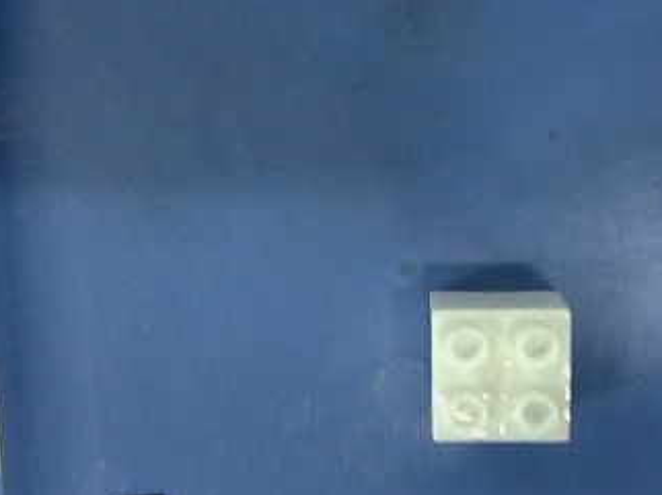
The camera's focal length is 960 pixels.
The spot at pixel (354, 276) from the spot at pixel (373, 405), distance? [cm]
approx. 3.4cm
What's the depth to the spot at pixel (428, 368)? [cm]
approx. 23.9cm
What depth would a depth sensor at the camera report for the spot at pixel (17, 481)? [cm]
approx. 25.7cm
Find the depth of the spot at pixel (107, 428). [cm]
approx. 25.0cm
From the camera, how far is the spot at pixel (373, 405)? [cm]
approx. 24.3cm
Guess how far the spot at pixel (623, 239) is from the lens. [cm]
approx. 22.5cm
Check whether the distance from the camera to the spot at pixel (354, 276) is below 16cm. True or false?
false
I'd like to know the distance between the spot at pixel (107, 428) and the spot at pixel (467, 272). [cm]
approx. 9.8cm
